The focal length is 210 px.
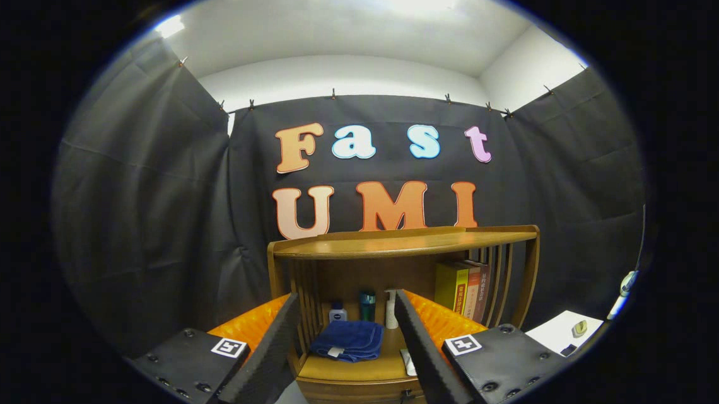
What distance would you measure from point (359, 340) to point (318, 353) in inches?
5.35

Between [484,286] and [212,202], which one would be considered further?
[212,202]

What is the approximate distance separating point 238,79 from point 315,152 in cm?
157.6

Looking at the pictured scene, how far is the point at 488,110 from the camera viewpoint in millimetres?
1666

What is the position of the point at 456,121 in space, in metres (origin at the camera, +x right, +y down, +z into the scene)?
(0.876, -0.841, 1.582)

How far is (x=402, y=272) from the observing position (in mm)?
688

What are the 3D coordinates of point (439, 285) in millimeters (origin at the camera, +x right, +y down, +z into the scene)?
(287, 331, 638)

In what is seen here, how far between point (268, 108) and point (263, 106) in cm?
7.0

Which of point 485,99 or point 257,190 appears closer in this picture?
point 257,190

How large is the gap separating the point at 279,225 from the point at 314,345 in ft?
3.140

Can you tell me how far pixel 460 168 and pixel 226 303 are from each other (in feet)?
6.144

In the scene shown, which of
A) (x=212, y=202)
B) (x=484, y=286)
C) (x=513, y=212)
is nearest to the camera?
(x=484, y=286)

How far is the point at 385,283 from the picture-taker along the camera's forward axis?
680 mm

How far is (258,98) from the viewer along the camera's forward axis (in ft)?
5.157

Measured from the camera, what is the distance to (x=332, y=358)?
0.432 m

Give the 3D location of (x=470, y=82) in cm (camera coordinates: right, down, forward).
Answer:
(132.2, -163.2, 176.9)

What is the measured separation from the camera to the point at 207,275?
778mm

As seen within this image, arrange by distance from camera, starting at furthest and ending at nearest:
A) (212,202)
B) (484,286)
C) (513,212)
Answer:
(513,212)
(212,202)
(484,286)

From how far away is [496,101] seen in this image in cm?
172.8

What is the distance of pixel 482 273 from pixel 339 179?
111.8cm

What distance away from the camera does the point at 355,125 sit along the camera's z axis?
151.2cm

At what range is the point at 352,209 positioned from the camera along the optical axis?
1.355m
